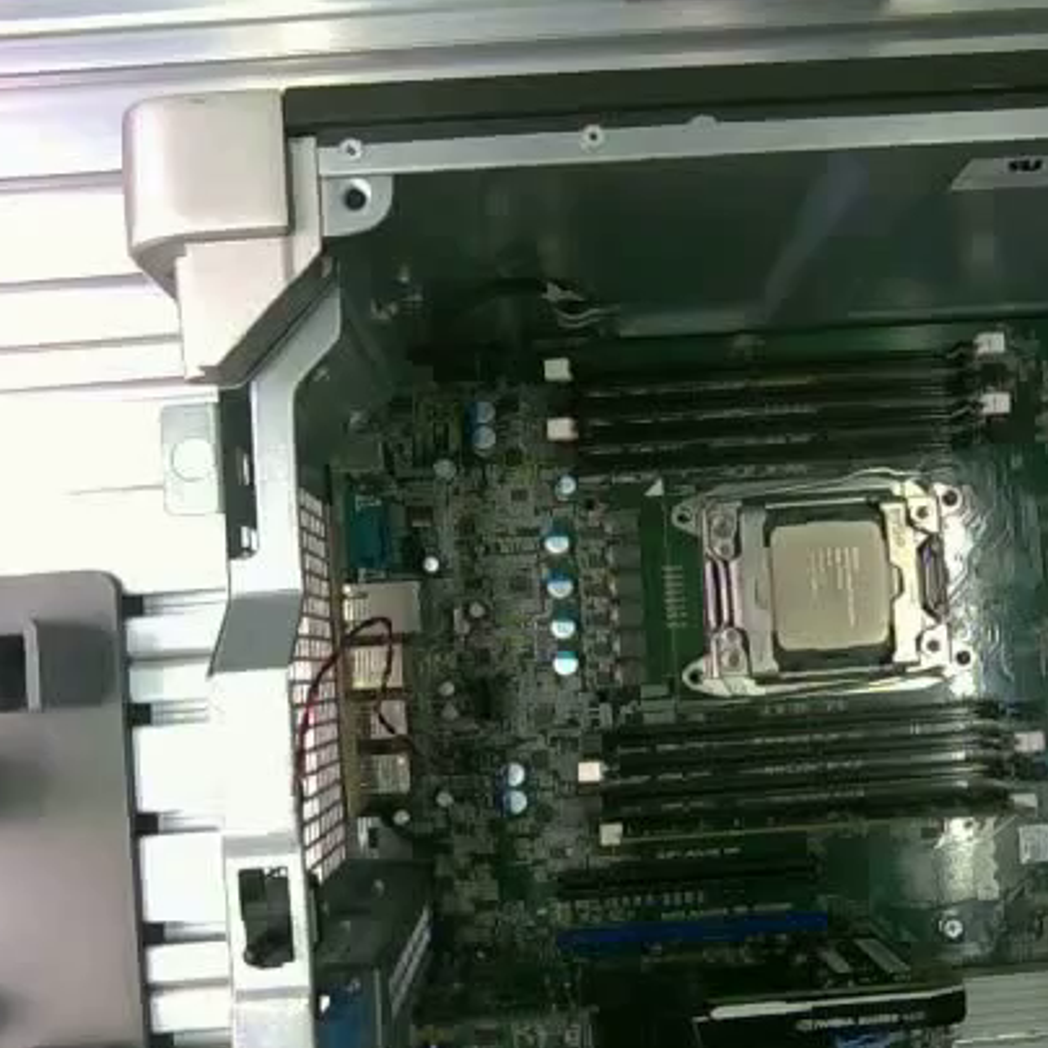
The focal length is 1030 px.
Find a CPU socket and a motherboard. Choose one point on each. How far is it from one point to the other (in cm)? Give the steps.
CPU socket: at (823, 571), depth: about 35.2 cm
Motherboard: at (782, 686), depth: about 35.5 cm
Gap in the image plane: about 4.2 cm
Depth gap = 35.5 - 35.2 = 0.3 cm
Total distance = sqrt(gap in the image plane^2 + depth gap^2) = sqrt(4.2^2 + 0.3^2) = 4.2 cm
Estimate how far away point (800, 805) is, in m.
0.355
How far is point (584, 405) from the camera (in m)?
0.355
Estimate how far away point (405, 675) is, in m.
0.338
